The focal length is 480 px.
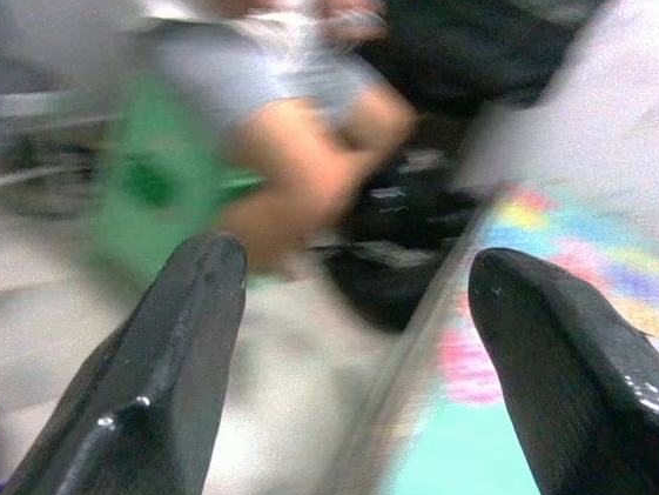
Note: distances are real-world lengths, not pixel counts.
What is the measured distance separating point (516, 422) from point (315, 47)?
3.440 feet

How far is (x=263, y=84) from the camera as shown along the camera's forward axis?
791 mm

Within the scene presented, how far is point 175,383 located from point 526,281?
59mm

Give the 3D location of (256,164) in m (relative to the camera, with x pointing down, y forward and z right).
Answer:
(-0.139, 0.799, -0.121)

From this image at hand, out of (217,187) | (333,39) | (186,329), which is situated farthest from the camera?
(333,39)

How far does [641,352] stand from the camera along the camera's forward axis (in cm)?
6.5

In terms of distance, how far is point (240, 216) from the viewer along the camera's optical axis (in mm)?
822

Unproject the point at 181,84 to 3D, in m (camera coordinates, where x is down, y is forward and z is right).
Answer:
(-0.275, 0.800, -0.249)

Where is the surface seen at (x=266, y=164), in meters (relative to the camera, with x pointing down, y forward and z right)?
(-0.138, 0.794, -0.104)

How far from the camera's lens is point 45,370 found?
0.891 metres

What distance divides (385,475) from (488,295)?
16.88 inches

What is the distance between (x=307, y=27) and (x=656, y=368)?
103.2 centimetres

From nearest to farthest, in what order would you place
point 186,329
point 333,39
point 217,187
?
point 186,329
point 217,187
point 333,39

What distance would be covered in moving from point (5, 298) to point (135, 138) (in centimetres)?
41.9

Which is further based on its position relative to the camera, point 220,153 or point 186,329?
point 220,153

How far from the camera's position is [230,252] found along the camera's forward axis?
92mm

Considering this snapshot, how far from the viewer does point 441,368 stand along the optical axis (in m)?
0.624

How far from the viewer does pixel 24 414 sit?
83.1 centimetres

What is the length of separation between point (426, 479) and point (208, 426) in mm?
435

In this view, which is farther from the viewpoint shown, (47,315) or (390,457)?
(47,315)

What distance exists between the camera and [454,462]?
47.8cm

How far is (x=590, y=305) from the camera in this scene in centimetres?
7.4

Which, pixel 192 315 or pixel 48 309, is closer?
pixel 192 315
